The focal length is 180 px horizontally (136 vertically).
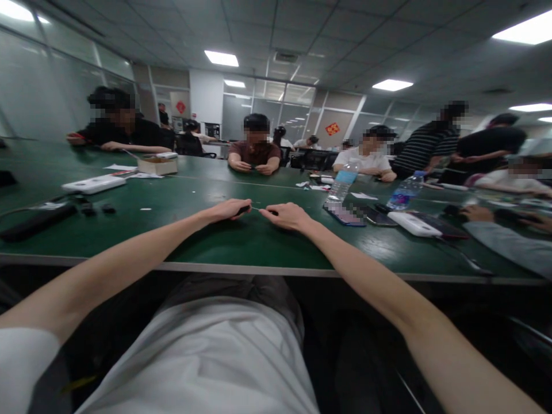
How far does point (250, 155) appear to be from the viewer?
1.395 metres

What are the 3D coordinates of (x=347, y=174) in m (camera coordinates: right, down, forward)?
(0.247, -0.153, 0.648)

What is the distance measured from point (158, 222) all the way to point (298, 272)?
34.5cm

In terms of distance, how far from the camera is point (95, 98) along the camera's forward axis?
0.989 meters

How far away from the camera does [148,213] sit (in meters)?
0.425

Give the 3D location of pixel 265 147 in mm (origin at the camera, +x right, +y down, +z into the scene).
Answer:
(-85, -606, 1377)

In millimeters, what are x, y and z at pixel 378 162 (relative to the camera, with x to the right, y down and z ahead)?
(917, -533, 1690)

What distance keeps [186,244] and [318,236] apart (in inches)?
10.33

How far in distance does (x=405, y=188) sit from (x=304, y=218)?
55.6 centimetres

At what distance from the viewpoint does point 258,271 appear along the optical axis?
0.296 metres

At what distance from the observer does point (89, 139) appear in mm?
1008

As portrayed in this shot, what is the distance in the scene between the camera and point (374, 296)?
270 mm

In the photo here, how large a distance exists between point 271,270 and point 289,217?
0.513 ft

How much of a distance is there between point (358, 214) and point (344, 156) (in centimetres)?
121.6

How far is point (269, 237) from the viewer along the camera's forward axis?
0.399 metres

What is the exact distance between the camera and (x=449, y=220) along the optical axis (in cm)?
69.1

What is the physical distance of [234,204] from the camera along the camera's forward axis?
0.403m
